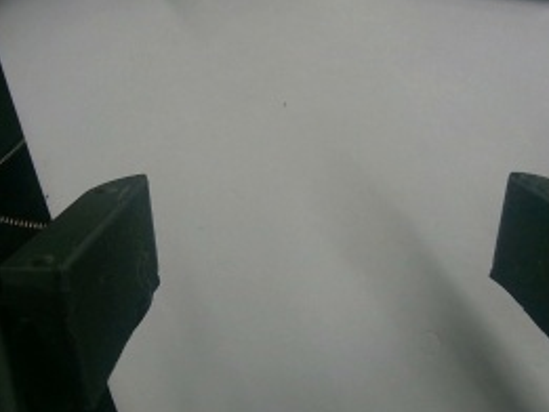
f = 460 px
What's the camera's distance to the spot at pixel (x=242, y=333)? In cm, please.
15.6 centimeters or so.
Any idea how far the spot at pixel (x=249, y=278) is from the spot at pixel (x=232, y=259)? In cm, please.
Around 1.1 centimeters.
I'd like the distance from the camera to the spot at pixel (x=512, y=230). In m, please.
Approximately 0.096 meters.
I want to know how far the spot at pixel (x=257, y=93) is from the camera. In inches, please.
Estimated at 7.9 inches.
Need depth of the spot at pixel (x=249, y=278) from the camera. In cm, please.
Looks like 16.4 centimeters.
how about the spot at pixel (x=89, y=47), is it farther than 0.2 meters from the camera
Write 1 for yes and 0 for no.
1
